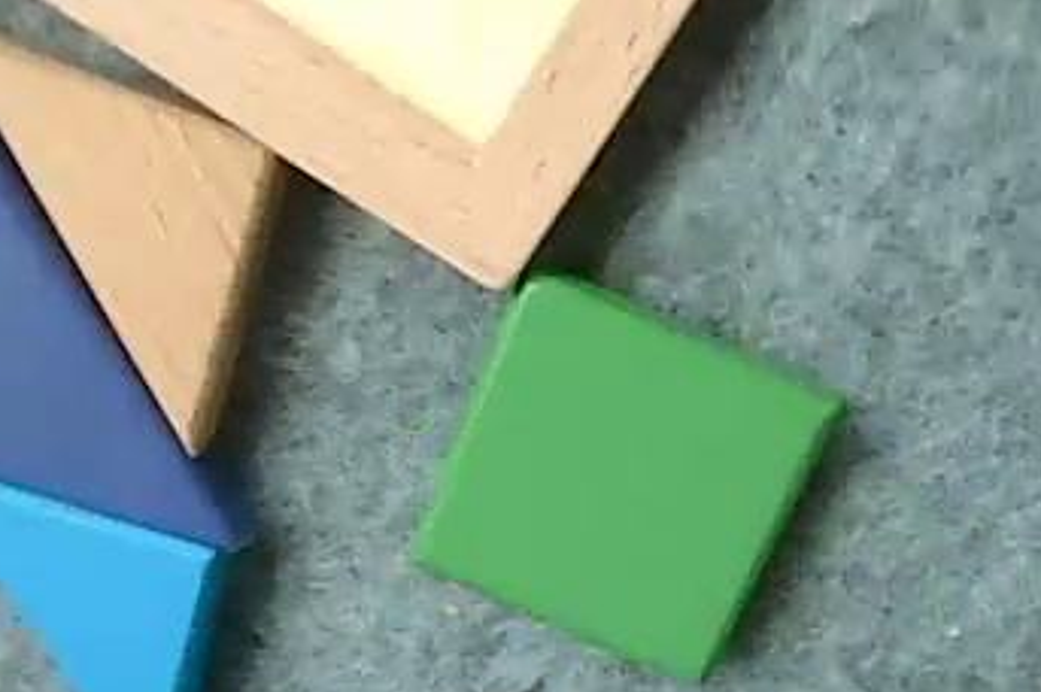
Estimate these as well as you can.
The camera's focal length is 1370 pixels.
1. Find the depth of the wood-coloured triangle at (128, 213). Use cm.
roughly 13.8 cm
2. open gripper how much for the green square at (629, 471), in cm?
roughly 3.5 cm
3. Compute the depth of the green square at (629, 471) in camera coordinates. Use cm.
roughly 14.2 cm
